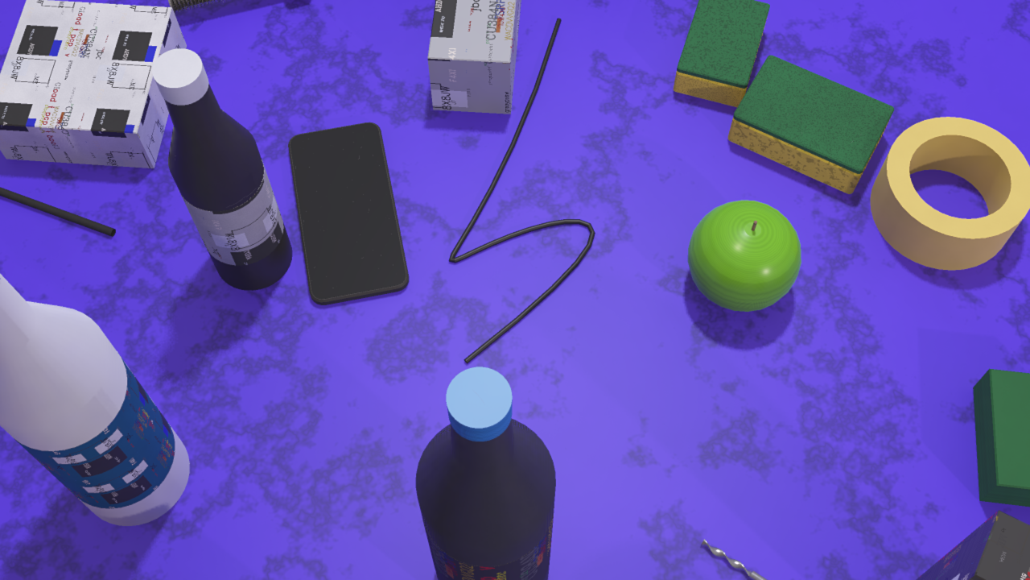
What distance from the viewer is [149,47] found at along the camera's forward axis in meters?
0.948

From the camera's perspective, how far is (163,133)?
38.16 inches

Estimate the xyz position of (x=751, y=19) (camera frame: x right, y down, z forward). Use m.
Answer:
(0.197, -0.225, 0.981)

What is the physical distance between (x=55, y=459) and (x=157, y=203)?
296 millimetres

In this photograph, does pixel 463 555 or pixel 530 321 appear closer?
pixel 463 555

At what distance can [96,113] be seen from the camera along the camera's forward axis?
918 millimetres

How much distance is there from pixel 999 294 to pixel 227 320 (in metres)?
0.588

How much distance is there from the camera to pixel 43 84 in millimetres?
931

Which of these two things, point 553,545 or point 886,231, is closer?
point 553,545

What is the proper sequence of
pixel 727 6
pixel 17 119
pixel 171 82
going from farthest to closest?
pixel 727 6 > pixel 17 119 > pixel 171 82

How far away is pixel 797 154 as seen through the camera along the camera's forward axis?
0.929 m

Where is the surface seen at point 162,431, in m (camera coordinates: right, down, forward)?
(-0.231, 0.093, 0.771)

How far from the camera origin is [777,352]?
2.867 feet

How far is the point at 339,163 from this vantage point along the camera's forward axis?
0.944m

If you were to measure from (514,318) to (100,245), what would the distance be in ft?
1.084

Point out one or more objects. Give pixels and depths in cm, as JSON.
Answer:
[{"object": "sponge", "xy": [809, 123], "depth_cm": 92.7}, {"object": "phone", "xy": [347, 214], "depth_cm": 92.2}]

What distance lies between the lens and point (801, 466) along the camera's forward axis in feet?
2.731

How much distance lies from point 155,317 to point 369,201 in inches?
7.30
